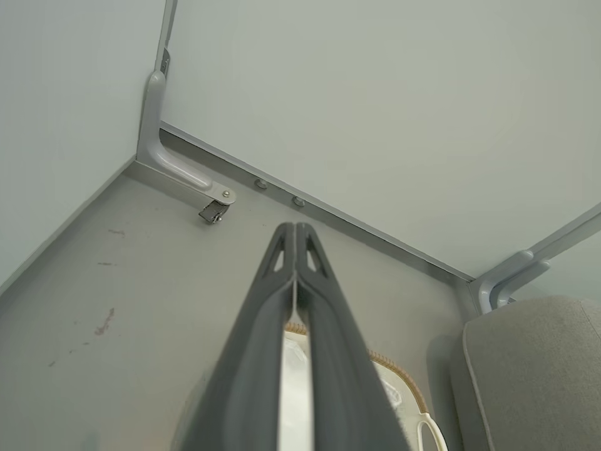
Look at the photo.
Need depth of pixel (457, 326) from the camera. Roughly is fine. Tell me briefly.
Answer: 842 millimeters or so.
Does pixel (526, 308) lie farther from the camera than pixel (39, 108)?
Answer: Yes
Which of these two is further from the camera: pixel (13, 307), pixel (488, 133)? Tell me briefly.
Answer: It would be pixel (488, 133).
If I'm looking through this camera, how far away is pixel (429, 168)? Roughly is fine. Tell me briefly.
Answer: 660 millimeters from the camera.
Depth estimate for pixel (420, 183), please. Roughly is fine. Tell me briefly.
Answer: Roughly 689 millimeters.
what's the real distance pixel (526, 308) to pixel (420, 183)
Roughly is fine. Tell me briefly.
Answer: Somewhere around 313 millimeters.
